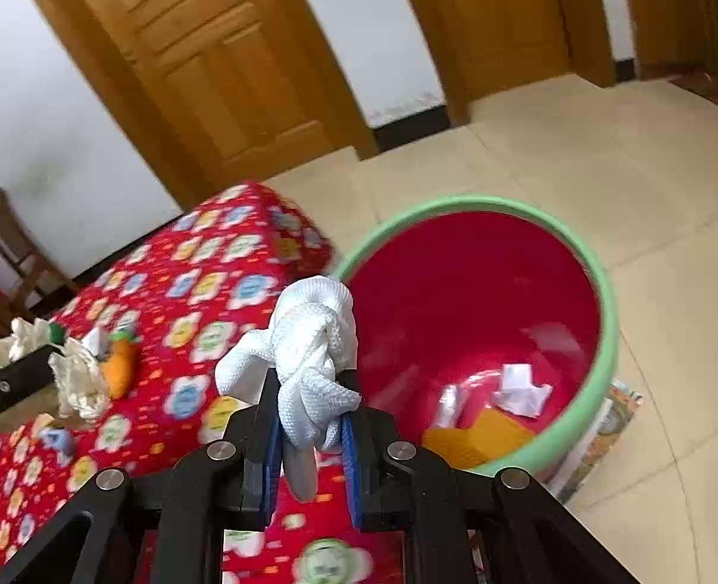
Can you tell how far the knotted white cloth located at (312, 354) is from the camera (meters)? No need to be exact. Just the number.
Answer: 0.10
What depth does the camera see point (147, 363) at (meters)? No need to be exact. Just the number.
Answer: 0.28
Estimate the true distance between point (71, 172) and the knotted white cloth located at (312, 354). Report lengths in meters. No need to be exact. Just the number.
Answer: 1.99
If you measured from the camera, would point (195, 114) or point (407, 371) be closer?
Answer: point (407, 371)
What's the straight distance from point (147, 363) over to point (259, 216) (meters)? No need to be exact. Just the number.
Answer: 0.20
Less than 0.65 meters between the lens and point (405, 84)?
Answer: nope
